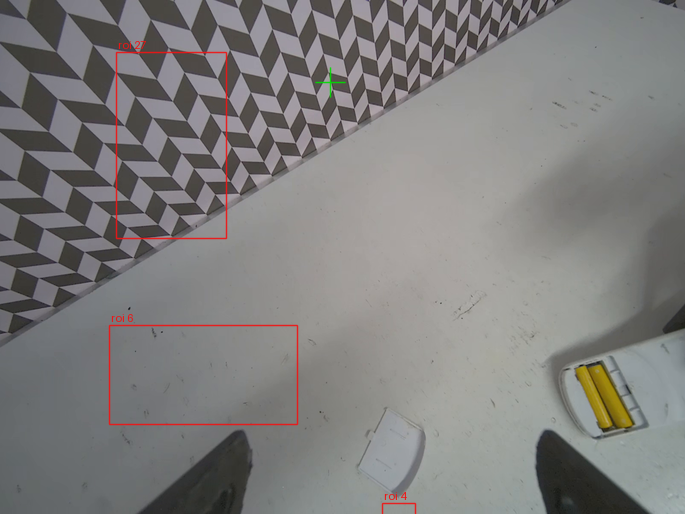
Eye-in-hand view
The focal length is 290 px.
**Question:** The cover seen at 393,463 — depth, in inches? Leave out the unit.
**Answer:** 8.4

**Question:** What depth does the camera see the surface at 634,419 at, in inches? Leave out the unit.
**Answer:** 7.0

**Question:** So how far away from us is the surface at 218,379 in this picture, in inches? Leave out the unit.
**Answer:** 11.5

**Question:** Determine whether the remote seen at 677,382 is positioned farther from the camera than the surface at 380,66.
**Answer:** no

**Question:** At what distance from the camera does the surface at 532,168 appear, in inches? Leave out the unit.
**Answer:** 12.9

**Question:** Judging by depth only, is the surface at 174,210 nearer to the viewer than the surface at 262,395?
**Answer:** no

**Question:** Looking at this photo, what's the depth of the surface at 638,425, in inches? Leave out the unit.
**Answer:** 6.9

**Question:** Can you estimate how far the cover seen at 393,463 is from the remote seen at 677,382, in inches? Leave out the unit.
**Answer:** 9.0

